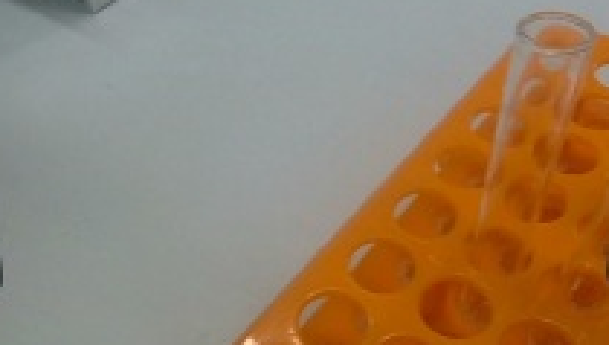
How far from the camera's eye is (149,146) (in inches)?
11.45

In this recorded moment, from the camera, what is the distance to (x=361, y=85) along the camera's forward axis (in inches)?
12.13

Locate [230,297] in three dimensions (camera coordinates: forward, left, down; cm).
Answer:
(23.1, 2.8, 4.6)

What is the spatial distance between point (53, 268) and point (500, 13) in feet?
0.83

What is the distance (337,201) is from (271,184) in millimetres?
30

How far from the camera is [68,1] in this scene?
1.281ft

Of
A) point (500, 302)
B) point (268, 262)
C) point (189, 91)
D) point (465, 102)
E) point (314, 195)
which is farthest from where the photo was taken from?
point (189, 91)

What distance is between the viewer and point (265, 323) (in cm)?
16.7

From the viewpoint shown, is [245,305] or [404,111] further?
[404,111]

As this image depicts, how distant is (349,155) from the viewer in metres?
0.28

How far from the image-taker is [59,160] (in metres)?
0.29

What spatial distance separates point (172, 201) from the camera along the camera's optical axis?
26.6 centimetres

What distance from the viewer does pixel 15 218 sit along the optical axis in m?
0.27

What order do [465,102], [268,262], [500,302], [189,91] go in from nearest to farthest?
[500,302], [465,102], [268,262], [189,91]

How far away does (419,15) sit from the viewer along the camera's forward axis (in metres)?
0.34

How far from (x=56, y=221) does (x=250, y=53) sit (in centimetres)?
13.5

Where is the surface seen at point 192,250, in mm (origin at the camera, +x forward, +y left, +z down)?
(247, 44, 31)

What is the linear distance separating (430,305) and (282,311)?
39 millimetres

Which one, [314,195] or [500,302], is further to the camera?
[314,195]

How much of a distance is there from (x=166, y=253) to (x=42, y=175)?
83 millimetres

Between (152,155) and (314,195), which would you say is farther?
(152,155)

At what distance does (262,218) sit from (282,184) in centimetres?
2.0

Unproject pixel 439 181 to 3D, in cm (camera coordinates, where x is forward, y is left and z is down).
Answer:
(19.5, -4.0, 0.3)
